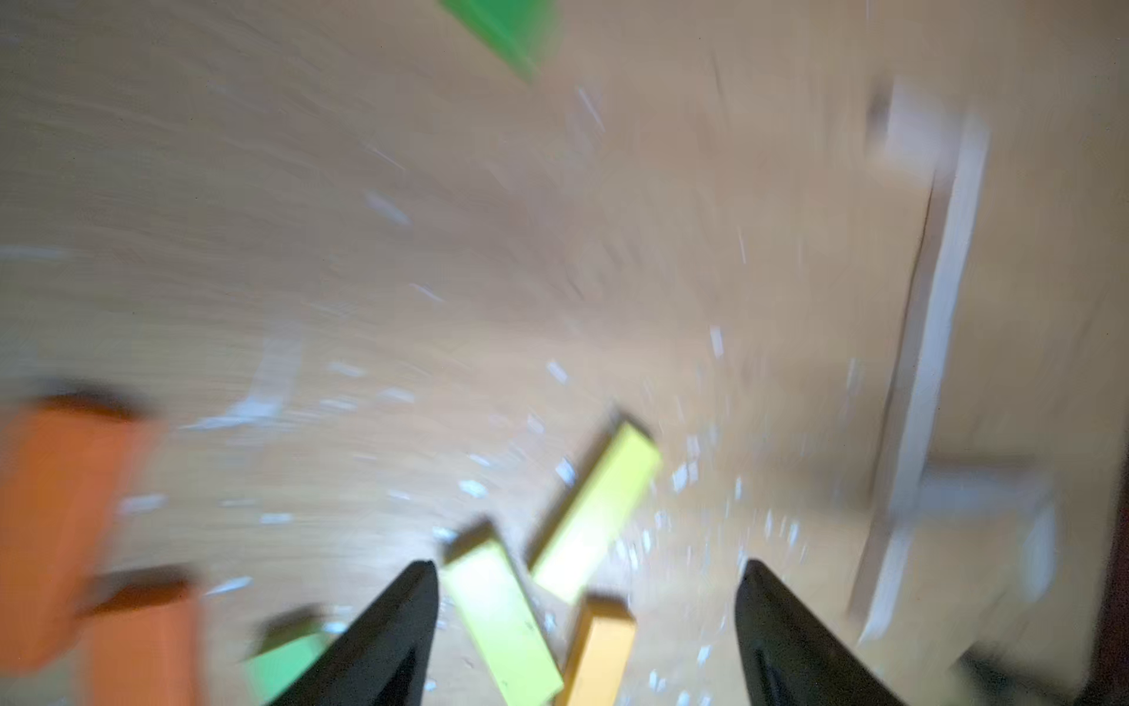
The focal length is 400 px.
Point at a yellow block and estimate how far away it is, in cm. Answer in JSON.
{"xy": [605, 630], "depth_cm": 21.3}
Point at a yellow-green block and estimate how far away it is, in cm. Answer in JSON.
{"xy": [562, 567], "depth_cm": 20.4}
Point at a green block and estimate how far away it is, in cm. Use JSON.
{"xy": [511, 25], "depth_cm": 18.3}
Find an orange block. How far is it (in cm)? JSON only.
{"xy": [143, 653], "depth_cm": 14.9}
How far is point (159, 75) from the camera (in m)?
0.146
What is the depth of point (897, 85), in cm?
26.6
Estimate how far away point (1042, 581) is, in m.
0.387
